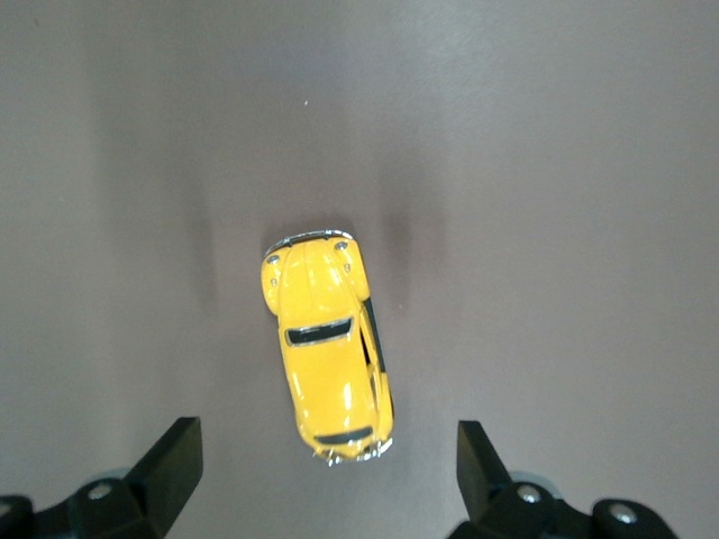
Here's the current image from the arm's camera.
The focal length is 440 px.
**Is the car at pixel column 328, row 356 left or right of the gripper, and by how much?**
0.3 centimeters to the left.

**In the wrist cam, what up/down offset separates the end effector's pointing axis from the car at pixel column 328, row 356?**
2.2 centimeters up.

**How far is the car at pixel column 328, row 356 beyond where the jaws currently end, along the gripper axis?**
2.0 centimeters.

